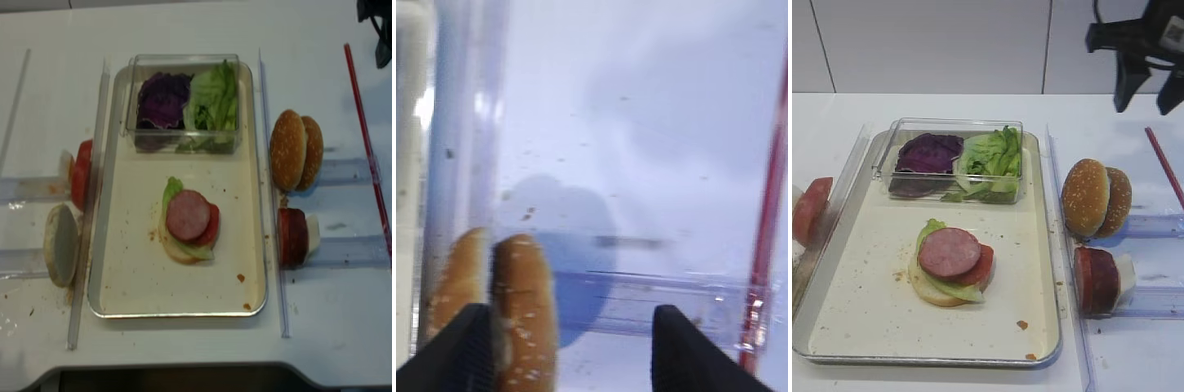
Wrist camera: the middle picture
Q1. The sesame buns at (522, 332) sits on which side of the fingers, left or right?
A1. left

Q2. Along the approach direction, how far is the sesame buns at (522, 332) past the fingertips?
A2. 0.069 meters

